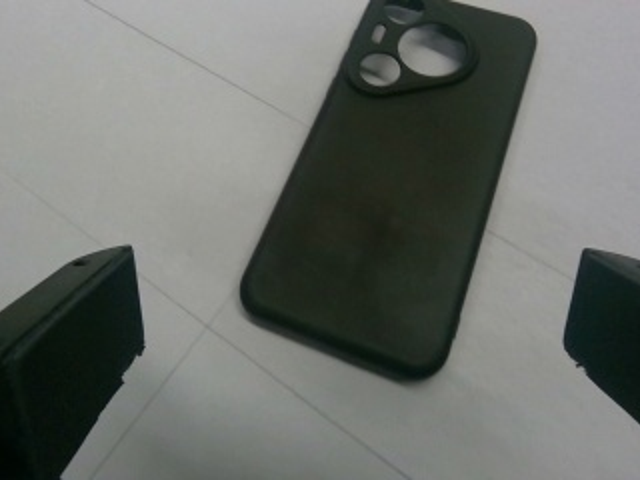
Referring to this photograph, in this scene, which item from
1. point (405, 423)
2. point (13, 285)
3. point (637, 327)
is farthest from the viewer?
point (13, 285)

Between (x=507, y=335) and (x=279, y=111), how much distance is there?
13.2cm

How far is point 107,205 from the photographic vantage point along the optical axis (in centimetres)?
18.2

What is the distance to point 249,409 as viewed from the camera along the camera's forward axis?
15.5cm

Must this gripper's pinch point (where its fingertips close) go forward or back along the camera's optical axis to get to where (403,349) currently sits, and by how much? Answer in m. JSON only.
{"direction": "forward", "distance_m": 0.039}

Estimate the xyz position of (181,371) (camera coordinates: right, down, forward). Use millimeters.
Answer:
(-52, 49, 160)

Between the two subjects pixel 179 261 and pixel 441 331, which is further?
pixel 179 261

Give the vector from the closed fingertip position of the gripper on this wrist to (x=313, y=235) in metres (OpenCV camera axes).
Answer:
(-0.009, -0.008, 0.053)

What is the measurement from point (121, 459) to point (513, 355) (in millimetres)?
144

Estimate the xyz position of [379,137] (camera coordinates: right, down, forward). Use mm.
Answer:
(24, -42, 177)

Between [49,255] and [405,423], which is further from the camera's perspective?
[49,255]

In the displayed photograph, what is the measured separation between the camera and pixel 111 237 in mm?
178

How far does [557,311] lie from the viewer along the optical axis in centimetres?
16.3

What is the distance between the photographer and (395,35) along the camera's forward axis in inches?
7.54

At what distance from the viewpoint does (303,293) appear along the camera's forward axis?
158 mm

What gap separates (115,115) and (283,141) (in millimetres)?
80

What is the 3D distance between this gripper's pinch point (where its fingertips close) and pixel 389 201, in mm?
64

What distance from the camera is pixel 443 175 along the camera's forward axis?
17.2 cm

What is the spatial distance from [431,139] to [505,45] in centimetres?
6.0

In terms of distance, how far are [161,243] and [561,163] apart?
0.553 ft

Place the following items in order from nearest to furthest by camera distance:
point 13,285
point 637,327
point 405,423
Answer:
point 637,327 < point 405,423 < point 13,285

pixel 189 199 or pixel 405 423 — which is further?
pixel 189 199

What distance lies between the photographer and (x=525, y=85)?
18.8 centimetres

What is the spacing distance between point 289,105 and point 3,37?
15.3cm

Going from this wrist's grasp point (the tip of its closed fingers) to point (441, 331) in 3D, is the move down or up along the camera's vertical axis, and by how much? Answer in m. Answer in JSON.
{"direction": "down", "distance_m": 0.025}

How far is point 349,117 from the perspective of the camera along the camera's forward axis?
180 mm

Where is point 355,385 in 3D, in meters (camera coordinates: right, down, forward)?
(0.012, 0.052, 0.157)
